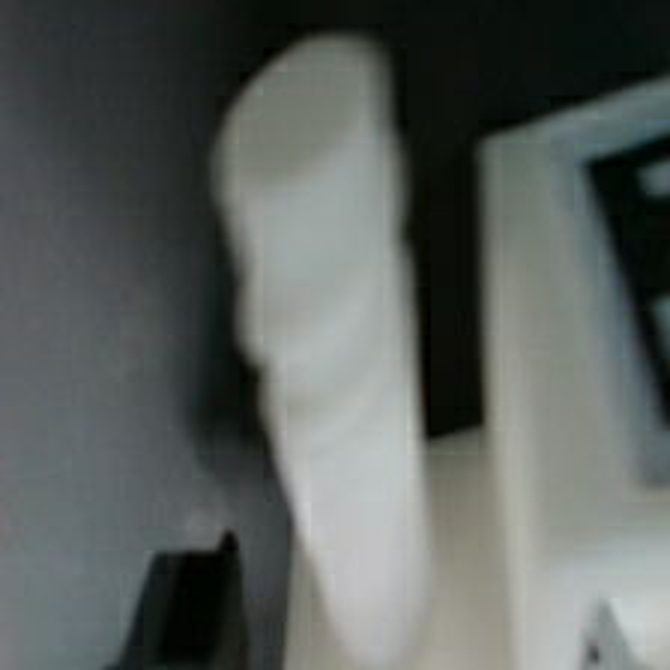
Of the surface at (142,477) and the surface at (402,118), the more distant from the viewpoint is the surface at (142,477).
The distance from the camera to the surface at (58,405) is 7.7cm.
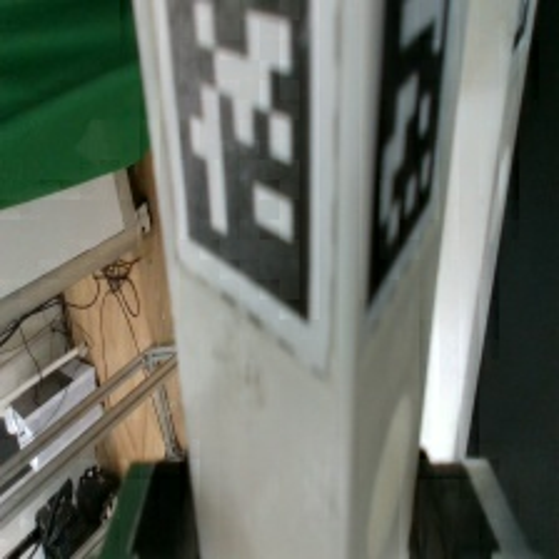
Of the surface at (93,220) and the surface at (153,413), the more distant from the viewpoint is the surface at (153,413).
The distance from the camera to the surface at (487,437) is 14.7cm.
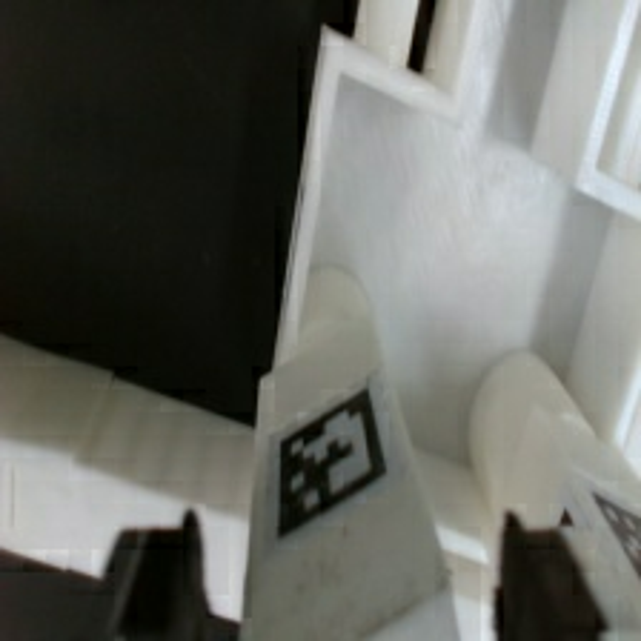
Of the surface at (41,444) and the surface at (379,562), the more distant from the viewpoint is the surface at (41,444).
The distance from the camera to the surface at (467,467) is 15.8cm.
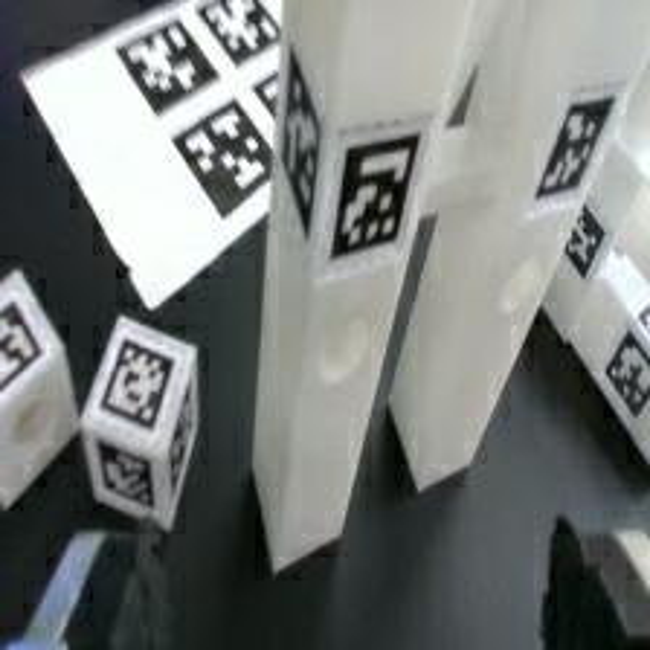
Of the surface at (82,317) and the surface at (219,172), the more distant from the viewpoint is the surface at (219,172).
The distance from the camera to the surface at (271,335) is 15.1cm.
